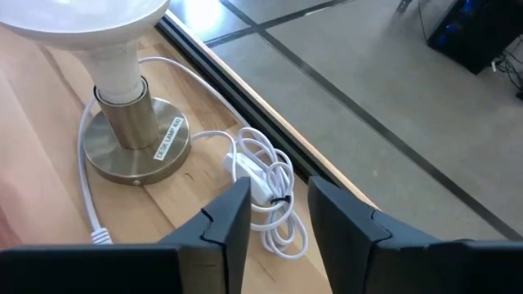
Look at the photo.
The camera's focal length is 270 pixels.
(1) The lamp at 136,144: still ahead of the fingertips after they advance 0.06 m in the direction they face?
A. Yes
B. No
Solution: A
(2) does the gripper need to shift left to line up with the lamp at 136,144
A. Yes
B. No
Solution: A
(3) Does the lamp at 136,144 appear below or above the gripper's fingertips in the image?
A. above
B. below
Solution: A
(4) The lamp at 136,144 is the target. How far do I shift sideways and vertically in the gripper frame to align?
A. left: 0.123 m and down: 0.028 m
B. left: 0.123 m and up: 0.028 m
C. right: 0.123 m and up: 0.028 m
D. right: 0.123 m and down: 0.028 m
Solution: A
